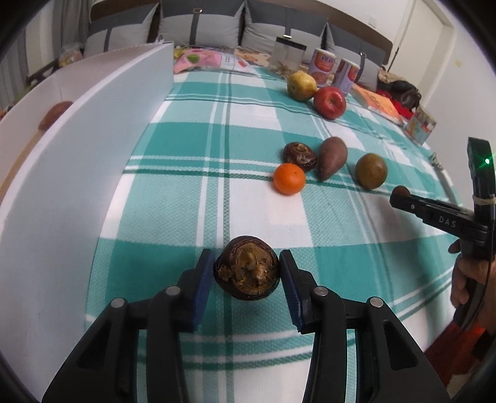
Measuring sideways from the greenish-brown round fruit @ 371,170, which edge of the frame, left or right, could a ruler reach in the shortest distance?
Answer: Right
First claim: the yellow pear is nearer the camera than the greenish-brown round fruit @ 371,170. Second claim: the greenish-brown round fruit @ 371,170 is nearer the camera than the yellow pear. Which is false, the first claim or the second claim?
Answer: The first claim
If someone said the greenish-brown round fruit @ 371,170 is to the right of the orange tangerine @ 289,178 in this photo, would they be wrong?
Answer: No
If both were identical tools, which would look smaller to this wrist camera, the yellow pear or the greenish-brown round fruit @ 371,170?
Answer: The yellow pear
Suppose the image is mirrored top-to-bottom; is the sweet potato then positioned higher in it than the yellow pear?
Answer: Yes
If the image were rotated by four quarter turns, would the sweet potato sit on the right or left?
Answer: Right
